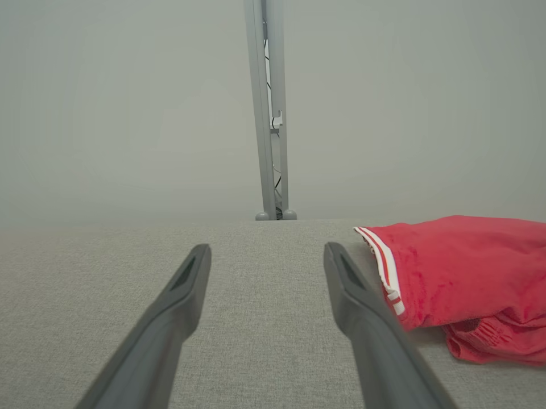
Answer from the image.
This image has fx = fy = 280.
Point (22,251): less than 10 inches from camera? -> No.
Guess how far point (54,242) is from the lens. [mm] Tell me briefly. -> From the lens, point (54,242) is about 453 millimeters away.
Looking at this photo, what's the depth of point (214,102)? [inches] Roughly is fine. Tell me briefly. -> The range from the camera to point (214,102) is 27 inches.
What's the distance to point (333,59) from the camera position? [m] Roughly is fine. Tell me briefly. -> Point (333,59) sits 0.64 meters from the camera.
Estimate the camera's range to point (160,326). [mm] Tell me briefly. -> The camera sees point (160,326) at a depth of 70 millimeters.
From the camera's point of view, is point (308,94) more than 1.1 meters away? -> No.
